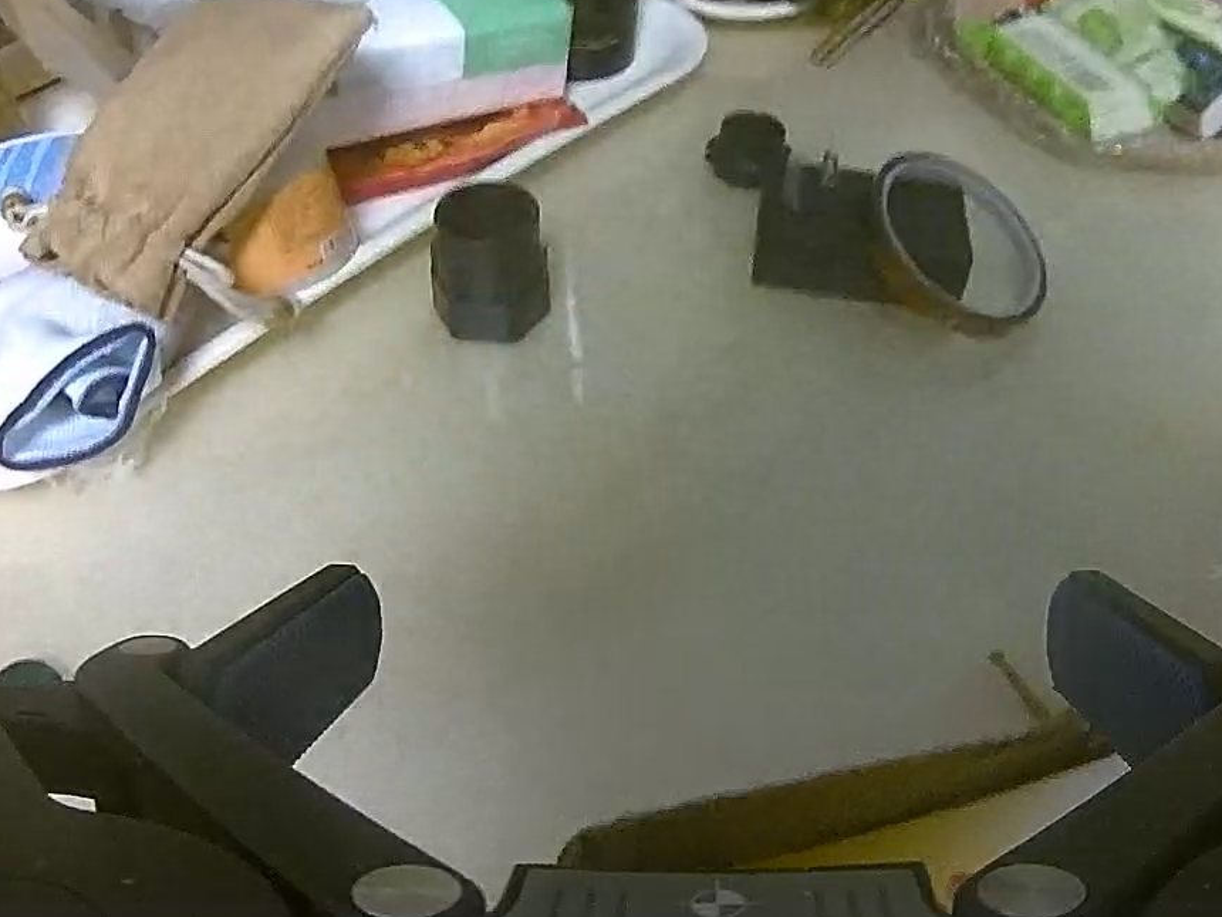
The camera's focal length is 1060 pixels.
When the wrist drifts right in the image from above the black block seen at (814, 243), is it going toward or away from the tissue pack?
Away from.

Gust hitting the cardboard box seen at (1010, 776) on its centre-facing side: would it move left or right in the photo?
Right.

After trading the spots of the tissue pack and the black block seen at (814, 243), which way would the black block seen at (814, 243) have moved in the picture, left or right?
Left.

